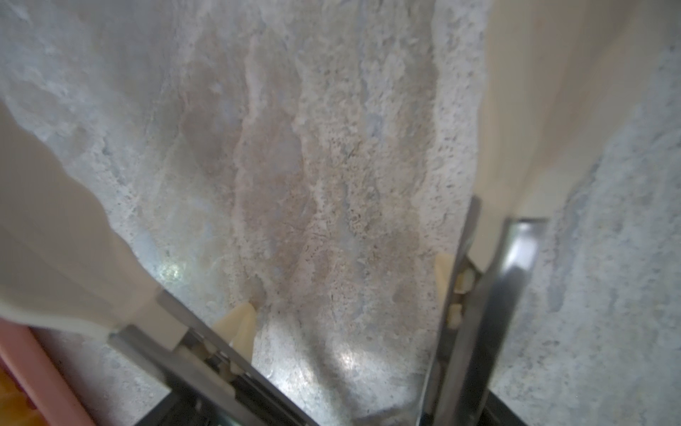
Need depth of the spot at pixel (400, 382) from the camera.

roughly 4.0 inches

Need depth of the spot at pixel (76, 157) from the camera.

roughly 3.9 inches

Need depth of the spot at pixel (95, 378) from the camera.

roughly 4.7 inches

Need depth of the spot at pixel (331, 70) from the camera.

roughly 3.2 inches

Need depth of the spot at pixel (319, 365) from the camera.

roughly 4.1 inches

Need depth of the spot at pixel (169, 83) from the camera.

roughly 3.5 inches

